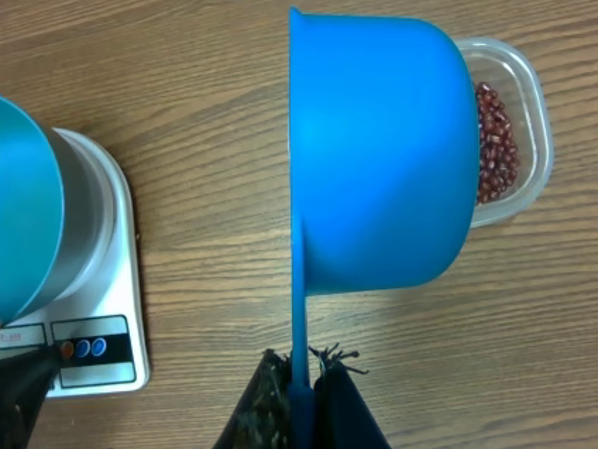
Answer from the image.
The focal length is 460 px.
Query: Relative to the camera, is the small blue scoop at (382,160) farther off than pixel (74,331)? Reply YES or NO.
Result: NO
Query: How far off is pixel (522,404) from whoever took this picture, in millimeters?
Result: Its depth is about 329 millimeters.
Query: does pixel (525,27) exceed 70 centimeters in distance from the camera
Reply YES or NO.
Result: NO
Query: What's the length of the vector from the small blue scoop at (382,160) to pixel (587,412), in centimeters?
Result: Roughly 33.2 centimeters in a straight line.
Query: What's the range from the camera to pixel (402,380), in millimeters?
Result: The camera is 346 millimeters from pixel (402,380).
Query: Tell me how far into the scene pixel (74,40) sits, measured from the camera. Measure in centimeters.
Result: I'd say 41.6 centimeters.
